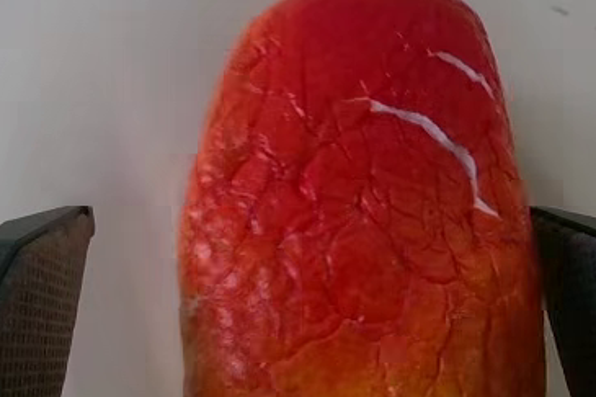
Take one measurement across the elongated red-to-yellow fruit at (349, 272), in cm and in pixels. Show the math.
Real size ≈ 4.4 cm
Opposite edges: (178, 272), (537, 274)
Apparent size = √((537 - 178)² + (274 - 272)²) = 359 px
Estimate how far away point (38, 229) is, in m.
0.085
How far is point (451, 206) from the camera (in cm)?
7.6
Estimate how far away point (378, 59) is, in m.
0.087
